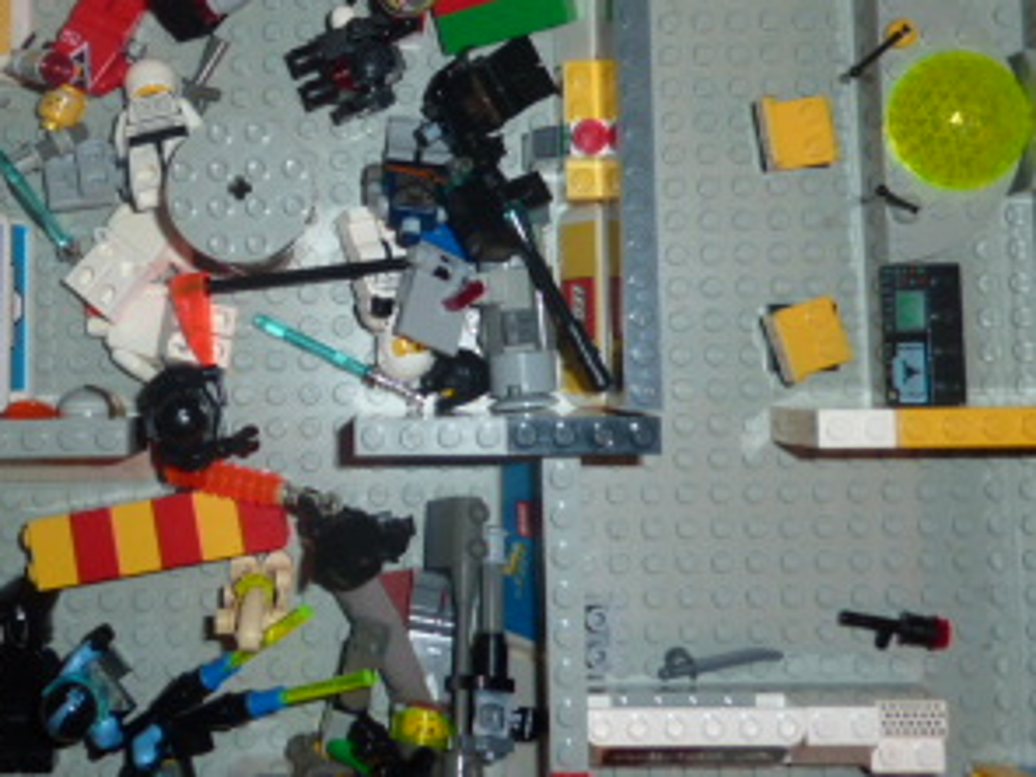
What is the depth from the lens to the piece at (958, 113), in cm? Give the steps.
Edges: (882, 122), (1035, 122)
Real size across the line of sight ≈ 3.5 cm
Size in pixels = 1035 - 882 = 153 px
Focal length ≈ 1620 px
Depth = focal length * real size / size in pixels = 1620 * 3.5 / 153 = 37.1 cm
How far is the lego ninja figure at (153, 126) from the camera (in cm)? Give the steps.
Edges: (171, 65), (139, 211)
Real size across the line of sight ≈ 3.5 cm
Size in pixels = sqrt((171 - 139)^2 + (211 - 65)^2) = 149 px
Depth = focal length * real size / size in pixels = 1620 * 3.5 / 149 = 38.1 cm
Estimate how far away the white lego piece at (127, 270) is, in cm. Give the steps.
Edges: (68, 290), (157, 219)
Real size across the line of sight ≈ 2.7 cm
Size in pixels = sqrt((157 - 68)^2 + (290 - 219)^2) = 114 px
Depth = focal length * real size / size in pixels = 1620 * 2.7 / 114 = 38.4 cm
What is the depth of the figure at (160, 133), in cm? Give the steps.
Edges: (168, 63), (137, 210)
Real size across the line of sight ≈ 3.5 cm
Size in pixels = sqrt((168 - 137)^2 + (210 - 63)^2) = 150 px
Depth = focal length * real size / size in pixels = 1620 * 3.5 / 150 = 37.8 cm
